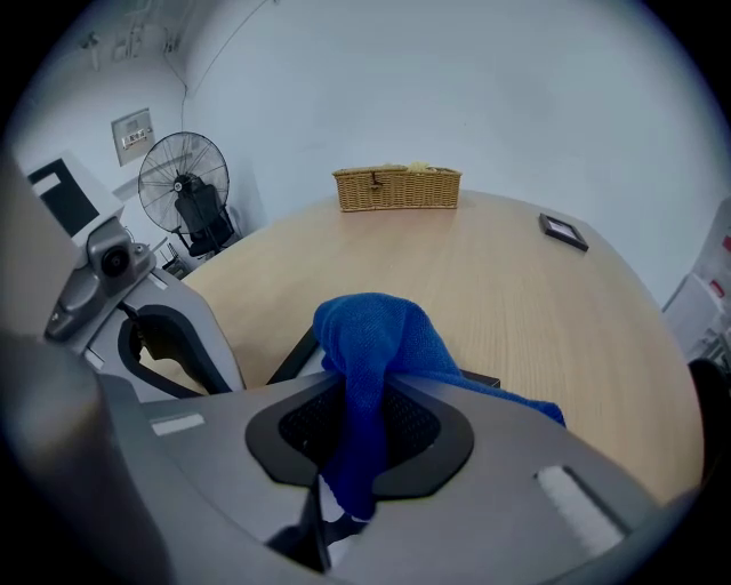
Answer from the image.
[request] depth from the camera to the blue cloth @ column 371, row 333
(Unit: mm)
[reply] About 96 mm
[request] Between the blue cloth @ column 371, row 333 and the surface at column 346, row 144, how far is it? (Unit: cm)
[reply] About 90.8 cm
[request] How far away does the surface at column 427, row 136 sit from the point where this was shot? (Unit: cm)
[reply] About 51.3 cm
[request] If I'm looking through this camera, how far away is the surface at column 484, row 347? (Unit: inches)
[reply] About 4.9 in
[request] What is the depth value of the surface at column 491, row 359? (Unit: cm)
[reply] About 11.6 cm
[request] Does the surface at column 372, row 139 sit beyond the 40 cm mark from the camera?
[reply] Yes
